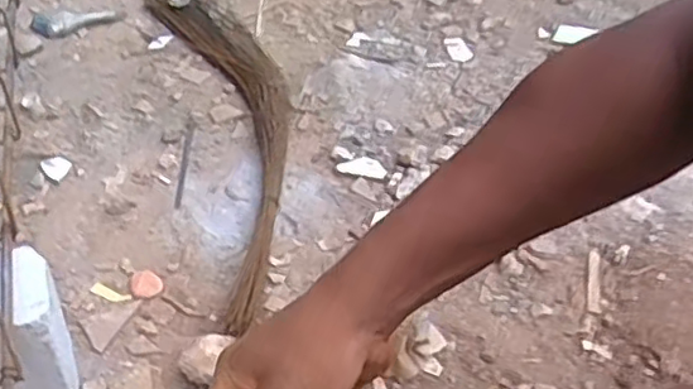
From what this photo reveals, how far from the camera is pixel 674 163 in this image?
0.424m

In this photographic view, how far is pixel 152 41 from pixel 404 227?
98.9cm

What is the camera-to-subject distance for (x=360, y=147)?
1.102 m

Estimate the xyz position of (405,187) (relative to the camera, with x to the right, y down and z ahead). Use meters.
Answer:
(0.076, -0.009, 1.049)

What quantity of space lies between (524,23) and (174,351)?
2.794ft

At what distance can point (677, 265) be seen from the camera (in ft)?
3.081

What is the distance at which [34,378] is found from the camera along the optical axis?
675 mm

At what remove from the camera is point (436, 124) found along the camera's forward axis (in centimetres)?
114.0

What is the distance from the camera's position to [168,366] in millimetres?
796

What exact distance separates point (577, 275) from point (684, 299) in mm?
112

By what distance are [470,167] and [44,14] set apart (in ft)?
3.776

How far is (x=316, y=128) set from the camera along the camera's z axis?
1.136 m

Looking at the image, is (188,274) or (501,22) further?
(501,22)

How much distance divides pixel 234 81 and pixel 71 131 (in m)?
0.276

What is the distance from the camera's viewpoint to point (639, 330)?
34.37 inches

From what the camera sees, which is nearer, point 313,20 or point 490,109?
point 490,109

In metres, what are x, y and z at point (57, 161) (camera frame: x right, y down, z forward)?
(-0.437, -0.051, 1.057)

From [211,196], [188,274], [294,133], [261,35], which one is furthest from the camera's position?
[261,35]

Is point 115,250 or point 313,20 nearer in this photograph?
point 115,250

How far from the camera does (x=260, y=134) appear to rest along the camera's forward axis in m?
1.091

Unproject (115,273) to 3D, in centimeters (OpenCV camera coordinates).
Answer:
(-29.8, 10.2, 90.9)

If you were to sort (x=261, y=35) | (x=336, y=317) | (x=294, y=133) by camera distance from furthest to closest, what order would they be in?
1. (x=261, y=35)
2. (x=294, y=133)
3. (x=336, y=317)

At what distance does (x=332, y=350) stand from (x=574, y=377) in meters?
0.500
